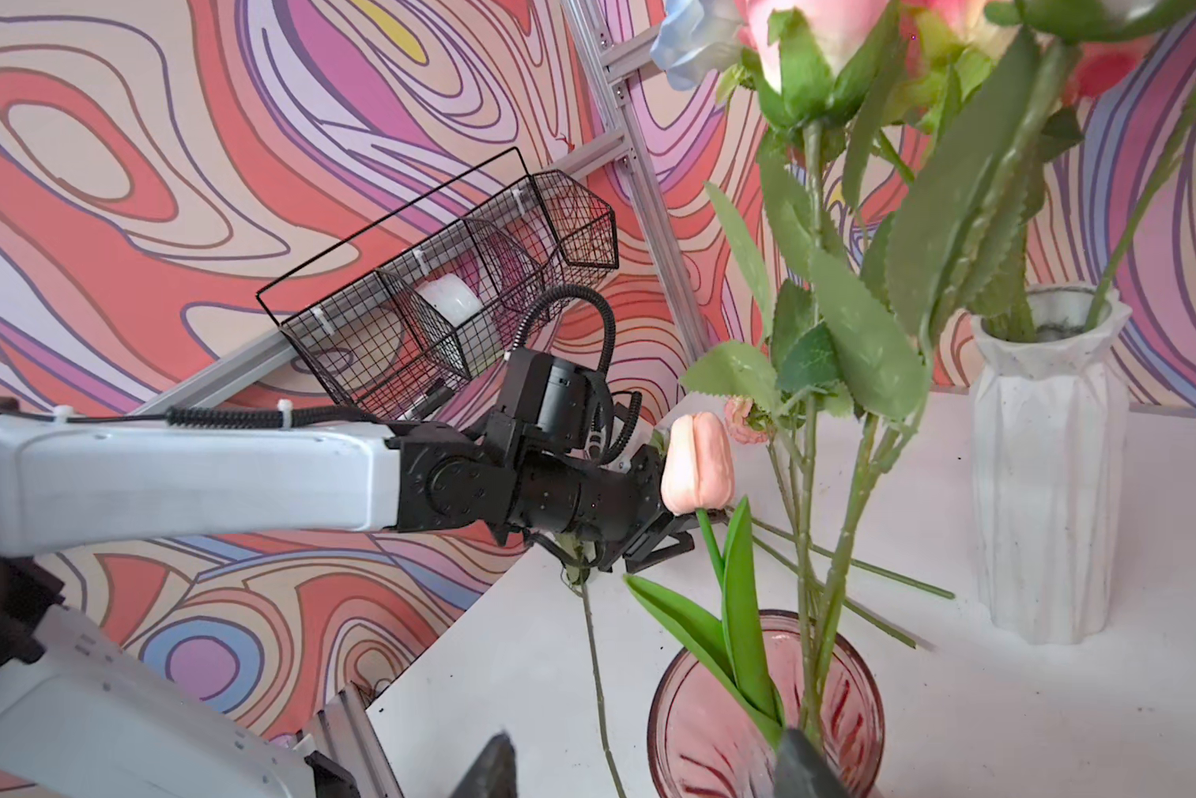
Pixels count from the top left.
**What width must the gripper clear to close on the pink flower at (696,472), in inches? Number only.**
1.2

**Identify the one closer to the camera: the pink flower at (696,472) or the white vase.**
pink flower

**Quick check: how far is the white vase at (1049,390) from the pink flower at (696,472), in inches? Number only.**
8.5

